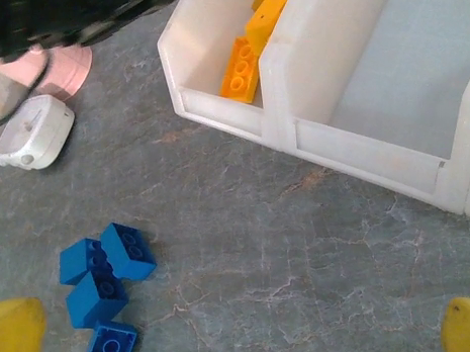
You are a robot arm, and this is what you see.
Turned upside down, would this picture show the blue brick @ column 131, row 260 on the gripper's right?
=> yes
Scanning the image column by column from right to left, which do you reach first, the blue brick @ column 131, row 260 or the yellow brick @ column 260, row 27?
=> the yellow brick
